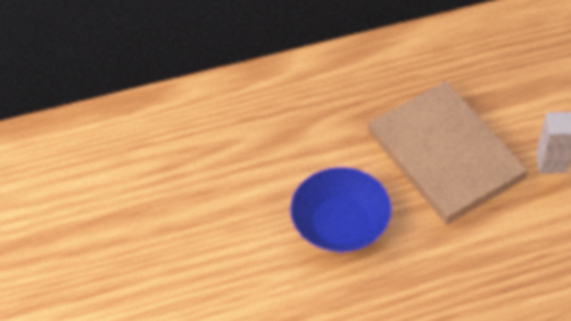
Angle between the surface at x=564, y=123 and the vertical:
88 deg
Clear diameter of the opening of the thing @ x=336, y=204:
88 mm
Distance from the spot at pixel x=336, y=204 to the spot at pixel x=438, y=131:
121 mm
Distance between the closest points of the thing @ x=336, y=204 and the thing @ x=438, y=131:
34 mm
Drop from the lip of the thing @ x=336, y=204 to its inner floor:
20 mm
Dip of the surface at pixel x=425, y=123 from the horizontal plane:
0 deg
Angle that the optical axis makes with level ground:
55 deg
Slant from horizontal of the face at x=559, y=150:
90 deg
